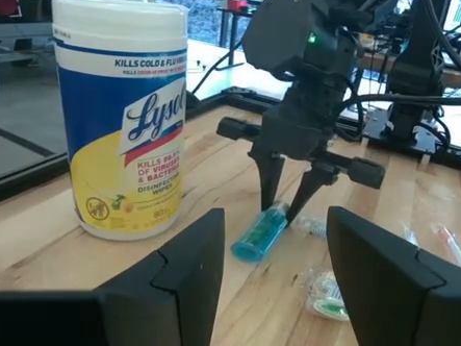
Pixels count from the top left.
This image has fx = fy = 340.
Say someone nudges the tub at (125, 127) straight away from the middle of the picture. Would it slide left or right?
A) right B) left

B)

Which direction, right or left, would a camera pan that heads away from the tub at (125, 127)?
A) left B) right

B)

